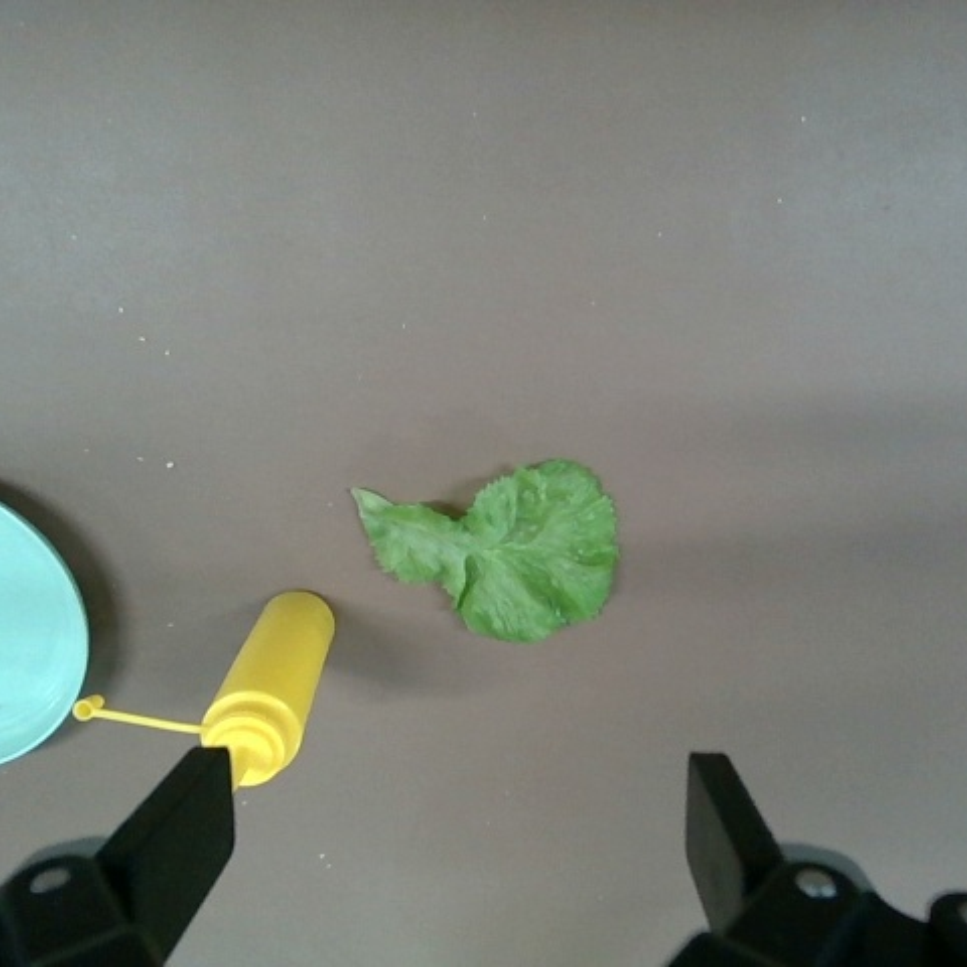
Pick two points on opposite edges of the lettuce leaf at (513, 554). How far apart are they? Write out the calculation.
Real size ≈ 14.2 cm
Edges: (391, 573), (614, 540)
Apparent size = √((614 - 391)² + (573 - 540)²) = 225 px
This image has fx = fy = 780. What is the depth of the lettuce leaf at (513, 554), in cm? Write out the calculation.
Distance from the camera = focal length · real size / apparent size = 780 · 14.2 / 225 = 49.2 cm
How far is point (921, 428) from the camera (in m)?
0.489
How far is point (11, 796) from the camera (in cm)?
53.2
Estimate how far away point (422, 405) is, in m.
0.475
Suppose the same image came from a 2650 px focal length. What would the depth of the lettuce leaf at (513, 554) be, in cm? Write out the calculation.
Distance from the camera = focal length · real size / apparent size = 2650 · 14.2 / 225 = 167.2 cm
